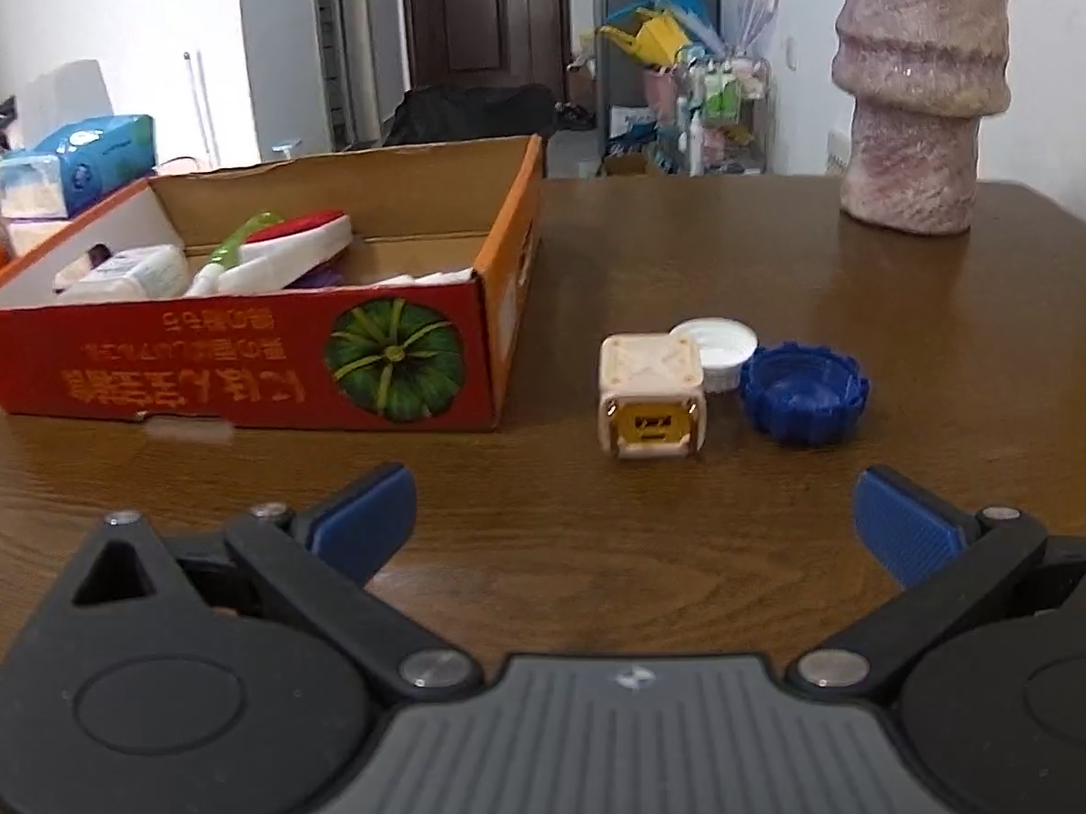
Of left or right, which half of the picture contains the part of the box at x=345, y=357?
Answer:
Left
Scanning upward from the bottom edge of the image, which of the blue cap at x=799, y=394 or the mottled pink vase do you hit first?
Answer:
The blue cap
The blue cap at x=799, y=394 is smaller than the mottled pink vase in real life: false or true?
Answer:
True
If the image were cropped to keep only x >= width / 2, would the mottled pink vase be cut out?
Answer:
No
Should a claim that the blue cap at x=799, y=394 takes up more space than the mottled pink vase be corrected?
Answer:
Yes
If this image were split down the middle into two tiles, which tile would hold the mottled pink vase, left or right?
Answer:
Right
